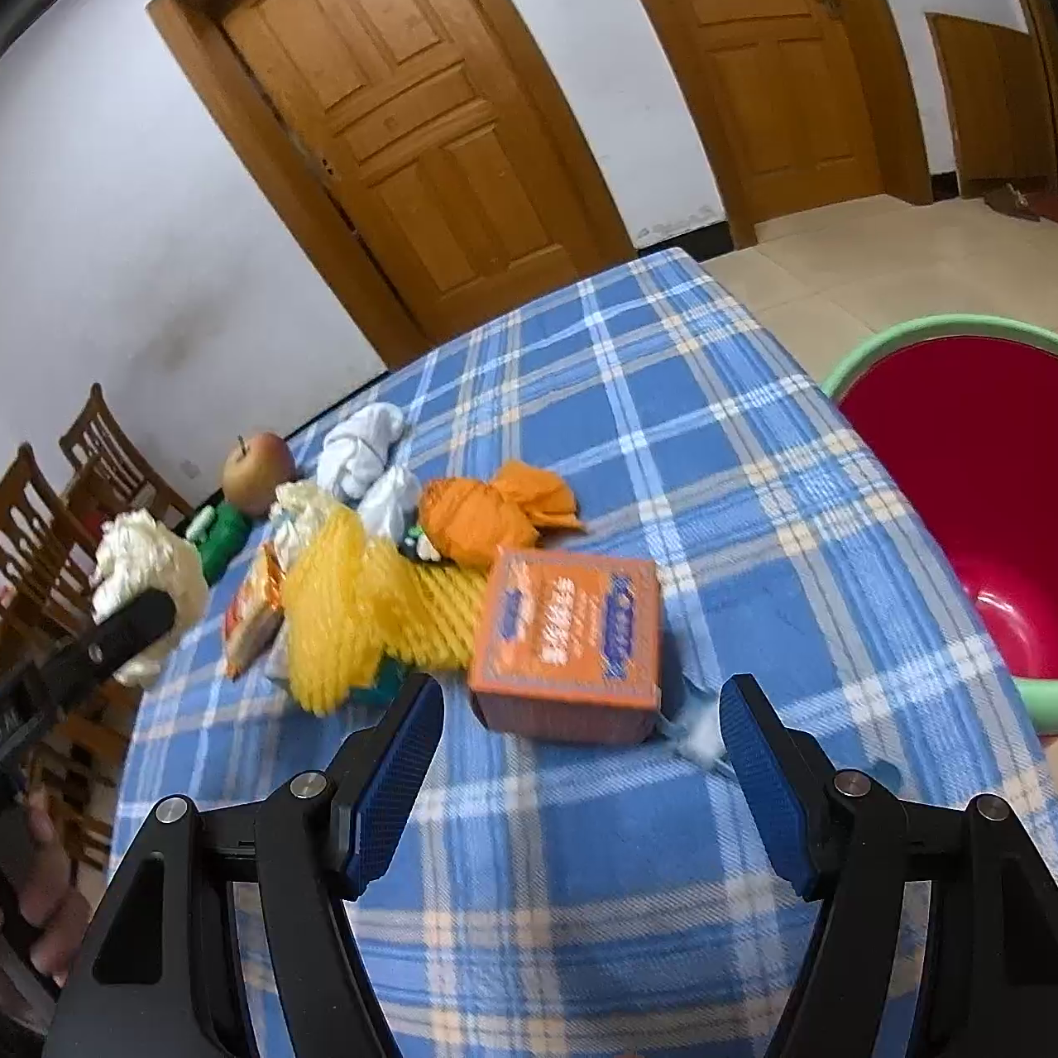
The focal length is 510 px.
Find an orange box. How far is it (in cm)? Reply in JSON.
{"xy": [567, 638], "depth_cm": 14.2}
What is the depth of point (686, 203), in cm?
142.9
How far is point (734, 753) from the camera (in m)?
0.100
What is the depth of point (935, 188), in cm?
134.4
